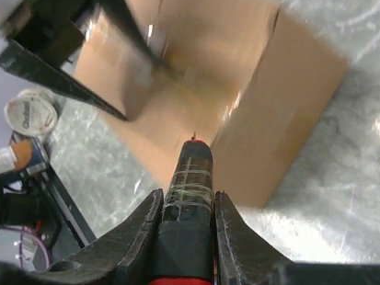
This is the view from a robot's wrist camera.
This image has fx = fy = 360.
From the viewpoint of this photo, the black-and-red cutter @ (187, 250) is 111 mm away.
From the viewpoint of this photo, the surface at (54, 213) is 664 mm away.
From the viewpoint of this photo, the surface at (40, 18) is 268 mm away.
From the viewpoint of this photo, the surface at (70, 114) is 699 mm away.
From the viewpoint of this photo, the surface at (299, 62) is 266 mm away.
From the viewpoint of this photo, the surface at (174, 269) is 106 mm away.
